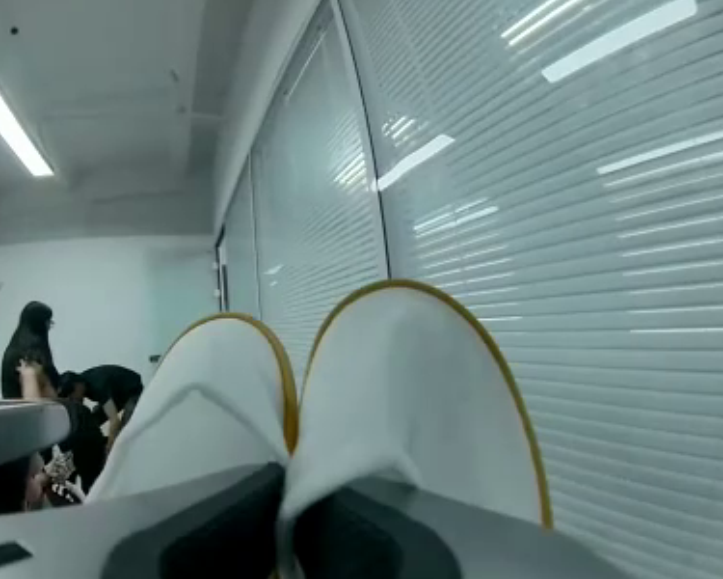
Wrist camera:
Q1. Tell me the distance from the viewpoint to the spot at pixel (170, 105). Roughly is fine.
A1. 214 centimeters

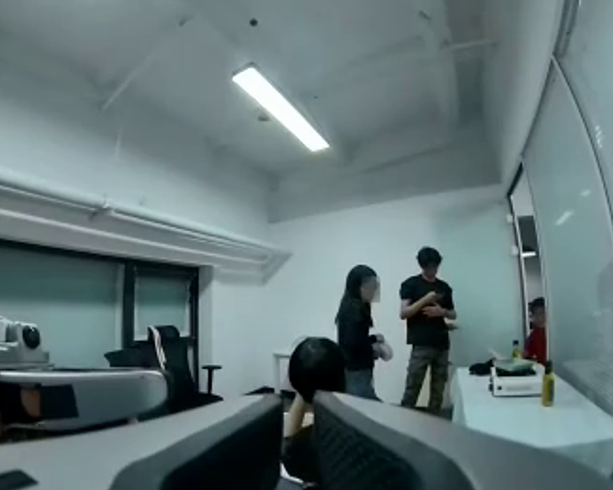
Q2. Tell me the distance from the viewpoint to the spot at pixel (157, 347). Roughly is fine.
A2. 246 centimeters

